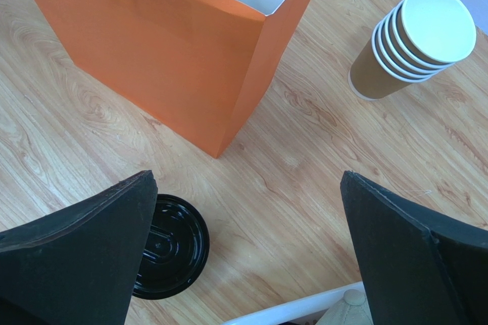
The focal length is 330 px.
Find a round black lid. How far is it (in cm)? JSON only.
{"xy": [177, 247], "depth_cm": 30.0}
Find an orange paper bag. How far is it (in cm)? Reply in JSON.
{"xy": [175, 29], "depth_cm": 18.7}
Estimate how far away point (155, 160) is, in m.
0.39
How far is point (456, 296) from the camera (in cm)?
6.8
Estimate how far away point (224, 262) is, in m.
0.37
